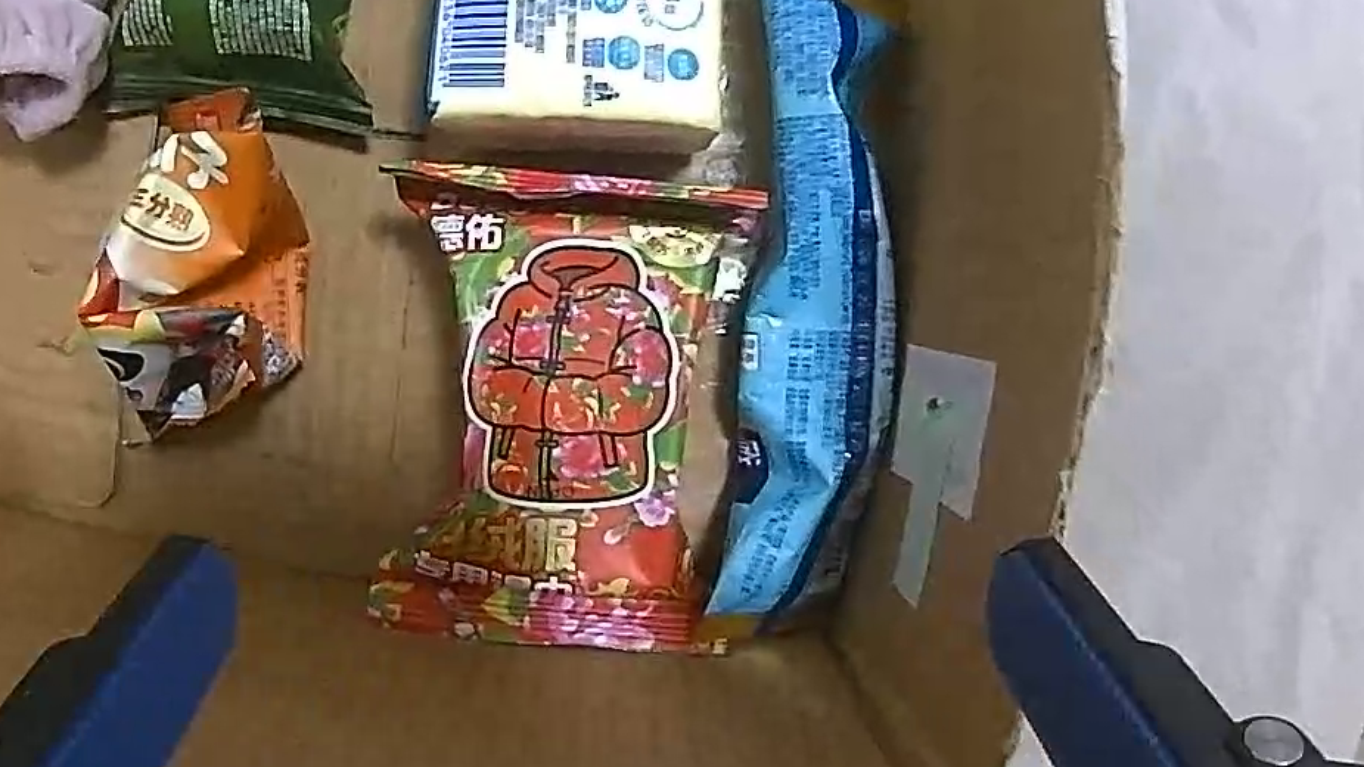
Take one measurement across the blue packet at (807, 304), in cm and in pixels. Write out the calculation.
Real span ≈ 3.1 cm
Endpoints: (745, 299), (896, 312)
Apparent span = √((896 − 745)² + (312 − 299)²) = 152 px
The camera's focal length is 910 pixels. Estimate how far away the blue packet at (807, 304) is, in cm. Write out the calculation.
Depth = focal length × real span / apparent span = 910 × 3.1 / 152 = 18.6 cm
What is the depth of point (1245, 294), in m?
0.204
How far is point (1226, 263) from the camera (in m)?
0.204
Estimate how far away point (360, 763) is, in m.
0.123
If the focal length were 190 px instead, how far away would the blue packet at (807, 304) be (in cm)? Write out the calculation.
Depth = focal length × real span / apparent span = 190 × 3.1 / 152 = 3.9 cm
